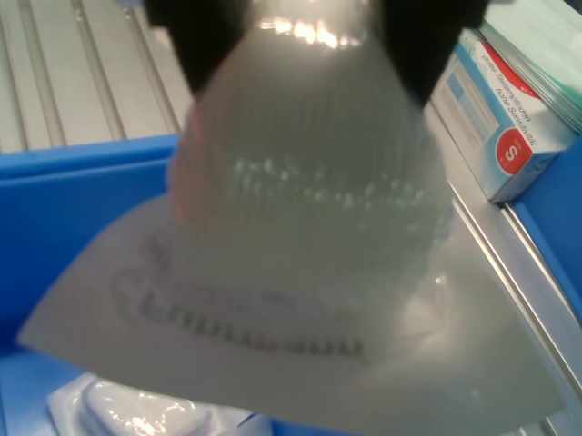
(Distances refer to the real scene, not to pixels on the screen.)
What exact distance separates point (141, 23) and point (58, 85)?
100 mm

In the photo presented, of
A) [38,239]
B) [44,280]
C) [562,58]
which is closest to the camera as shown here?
[38,239]

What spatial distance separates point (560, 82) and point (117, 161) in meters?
0.36

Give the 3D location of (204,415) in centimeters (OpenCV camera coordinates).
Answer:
(-4.4, 10.2, 27.9)

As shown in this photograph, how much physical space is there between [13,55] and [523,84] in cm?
39.4

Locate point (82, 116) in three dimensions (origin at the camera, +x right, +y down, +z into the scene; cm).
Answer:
(-14.9, -6.8, 39.7)

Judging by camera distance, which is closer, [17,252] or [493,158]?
[17,252]

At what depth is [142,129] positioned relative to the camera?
0.40 m

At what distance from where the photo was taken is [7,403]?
27.8 cm

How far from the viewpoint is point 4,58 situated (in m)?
0.41

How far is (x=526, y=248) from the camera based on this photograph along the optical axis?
436 millimetres

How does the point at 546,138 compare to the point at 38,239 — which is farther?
the point at 546,138

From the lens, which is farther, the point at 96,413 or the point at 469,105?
the point at 469,105

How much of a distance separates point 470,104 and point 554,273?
0.492 ft

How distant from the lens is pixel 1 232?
237mm

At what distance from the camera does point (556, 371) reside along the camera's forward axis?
37.8 cm

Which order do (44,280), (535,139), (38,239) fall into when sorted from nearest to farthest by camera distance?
(38,239), (44,280), (535,139)

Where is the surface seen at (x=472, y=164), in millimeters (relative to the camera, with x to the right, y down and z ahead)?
(152, -40, 467)

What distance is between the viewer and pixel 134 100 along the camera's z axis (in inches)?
16.47

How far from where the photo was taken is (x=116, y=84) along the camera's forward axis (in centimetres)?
42.2

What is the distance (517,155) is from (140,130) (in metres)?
0.28

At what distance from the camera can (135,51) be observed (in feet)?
1.47
